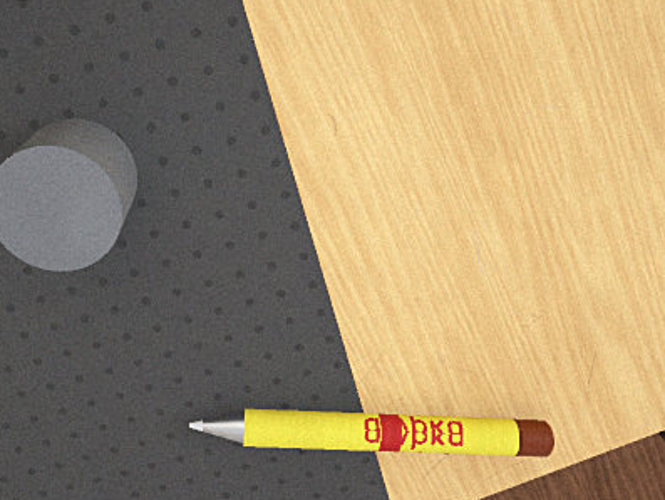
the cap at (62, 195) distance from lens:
17.4 cm.
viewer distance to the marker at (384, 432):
24.0 cm.
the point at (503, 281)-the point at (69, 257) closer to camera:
The point at (69, 257).
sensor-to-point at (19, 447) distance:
24.0 cm.
